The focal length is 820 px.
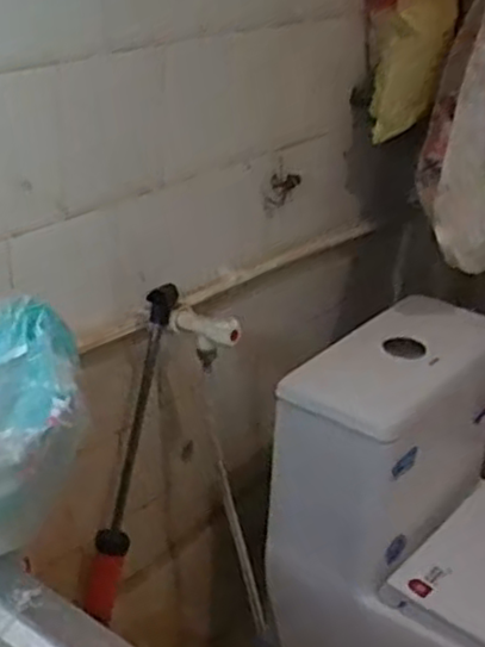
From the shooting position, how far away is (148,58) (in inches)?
37.81

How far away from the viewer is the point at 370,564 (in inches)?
42.02

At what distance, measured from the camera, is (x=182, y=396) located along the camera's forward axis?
3.899 feet

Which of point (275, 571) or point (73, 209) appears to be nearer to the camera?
point (73, 209)

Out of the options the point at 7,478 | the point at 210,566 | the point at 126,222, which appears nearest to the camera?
the point at 7,478

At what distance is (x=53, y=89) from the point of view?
2.767 ft

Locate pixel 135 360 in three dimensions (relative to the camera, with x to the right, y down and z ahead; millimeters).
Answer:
(-137, 48, 1049)

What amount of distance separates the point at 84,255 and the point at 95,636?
49.7 centimetres

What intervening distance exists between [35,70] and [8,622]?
0.536m

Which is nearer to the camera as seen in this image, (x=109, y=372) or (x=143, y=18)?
(x=143, y=18)

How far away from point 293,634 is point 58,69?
842 millimetres

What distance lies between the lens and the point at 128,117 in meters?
0.942

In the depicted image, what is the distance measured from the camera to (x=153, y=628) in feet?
4.015

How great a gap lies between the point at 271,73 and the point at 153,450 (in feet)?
1.740

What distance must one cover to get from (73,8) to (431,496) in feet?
2.540

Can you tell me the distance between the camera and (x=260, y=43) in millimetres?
1105

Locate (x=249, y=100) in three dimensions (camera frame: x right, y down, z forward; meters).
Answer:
(0.007, -0.282, 1.117)

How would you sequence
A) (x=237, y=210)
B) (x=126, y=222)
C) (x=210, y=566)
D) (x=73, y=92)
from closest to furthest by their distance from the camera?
(x=73, y=92) → (x=126, y=222) → (x=237, y=210) → (x=210, y=566)

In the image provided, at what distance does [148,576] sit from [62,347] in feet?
2.332

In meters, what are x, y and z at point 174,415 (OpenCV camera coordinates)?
(-0.098, 0.132, 1.172)

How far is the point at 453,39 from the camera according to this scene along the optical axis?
3.837 ft

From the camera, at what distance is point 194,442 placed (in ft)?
4.015

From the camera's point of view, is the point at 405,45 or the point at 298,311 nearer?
the point at 405,45
